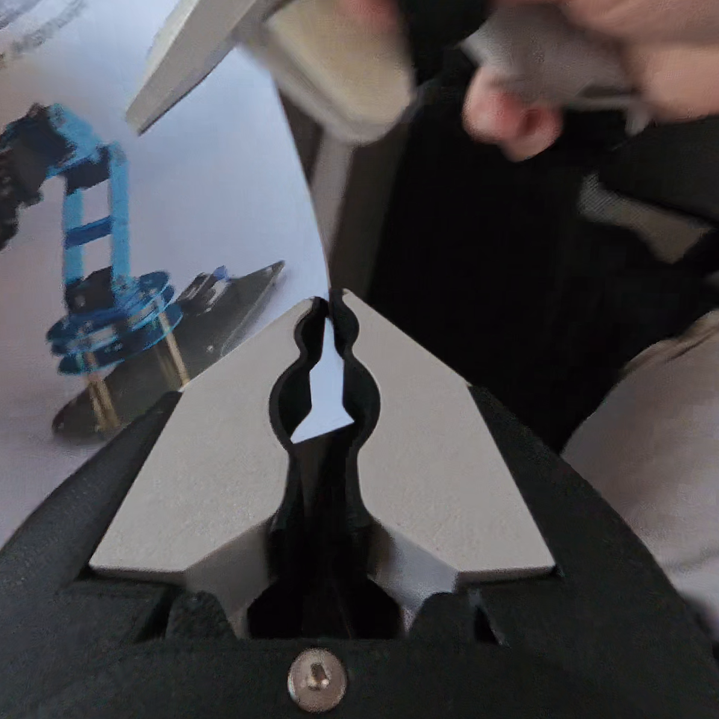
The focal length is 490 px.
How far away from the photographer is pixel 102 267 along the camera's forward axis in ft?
0.694

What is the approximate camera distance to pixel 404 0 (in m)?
0.111

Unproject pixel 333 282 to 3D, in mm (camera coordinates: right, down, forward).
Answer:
(-17, -46, 281)

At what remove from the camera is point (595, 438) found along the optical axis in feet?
0.997

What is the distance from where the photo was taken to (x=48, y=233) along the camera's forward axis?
0.212 meters

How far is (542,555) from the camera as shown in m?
0.069

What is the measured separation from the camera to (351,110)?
12.9 cm

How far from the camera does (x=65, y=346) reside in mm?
210

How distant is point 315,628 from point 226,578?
0.705 ft

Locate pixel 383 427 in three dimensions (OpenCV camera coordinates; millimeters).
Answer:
(4, 12, 88)

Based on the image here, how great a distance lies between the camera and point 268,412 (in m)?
0.090

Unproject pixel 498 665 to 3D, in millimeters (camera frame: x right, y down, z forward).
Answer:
(14, 32, 53)

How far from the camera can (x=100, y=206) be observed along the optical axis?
213 mm
